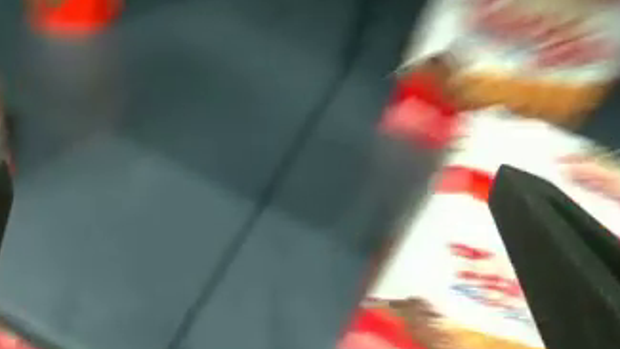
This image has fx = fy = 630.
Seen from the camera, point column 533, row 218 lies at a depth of 11.2 cm.
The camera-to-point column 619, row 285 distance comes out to 9.5 cm.
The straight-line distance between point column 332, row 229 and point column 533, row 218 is 25.3 cm.
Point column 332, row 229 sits 36.2 cm from the camera.
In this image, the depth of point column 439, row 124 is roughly 42.6 cm.
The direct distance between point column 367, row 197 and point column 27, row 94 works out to 21.7 cm.
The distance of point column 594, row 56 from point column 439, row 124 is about 9.3 cm.
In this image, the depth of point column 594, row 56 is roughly 38.6 cm.
